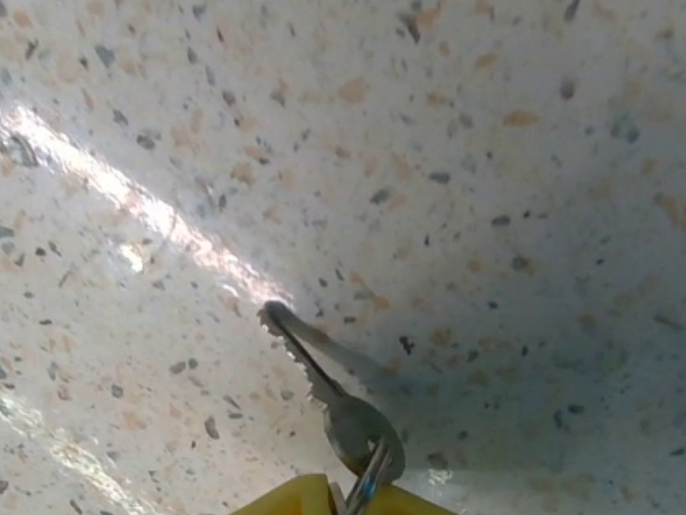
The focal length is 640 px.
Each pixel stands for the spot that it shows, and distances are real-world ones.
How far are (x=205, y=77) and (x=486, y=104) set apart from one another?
3.7cm

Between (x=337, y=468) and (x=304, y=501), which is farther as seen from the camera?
(x=337, y=468)

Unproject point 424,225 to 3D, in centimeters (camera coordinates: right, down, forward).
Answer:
(1.1, -0.4, 8.8)

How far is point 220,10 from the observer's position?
0.084 m

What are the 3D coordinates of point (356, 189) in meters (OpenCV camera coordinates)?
(0.002, -0.009, 0.088)

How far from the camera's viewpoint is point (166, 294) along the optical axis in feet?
0.323

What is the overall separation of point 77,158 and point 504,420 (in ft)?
0.243

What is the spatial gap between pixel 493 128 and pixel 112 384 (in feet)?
0.237

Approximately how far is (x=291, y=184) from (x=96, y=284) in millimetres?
36

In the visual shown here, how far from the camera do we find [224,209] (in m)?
0.093

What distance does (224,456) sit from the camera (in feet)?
0.348

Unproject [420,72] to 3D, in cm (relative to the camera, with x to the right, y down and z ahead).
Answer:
(1.0, -2.3, 8.2)

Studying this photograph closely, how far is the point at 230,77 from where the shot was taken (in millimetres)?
87

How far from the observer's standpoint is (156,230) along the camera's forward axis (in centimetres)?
9.5

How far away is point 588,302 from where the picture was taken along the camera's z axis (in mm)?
88

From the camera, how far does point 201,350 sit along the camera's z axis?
10.0 centimetres

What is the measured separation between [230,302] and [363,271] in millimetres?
21

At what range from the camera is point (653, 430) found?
0.092 meters

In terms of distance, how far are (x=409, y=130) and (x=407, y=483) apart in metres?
0.055
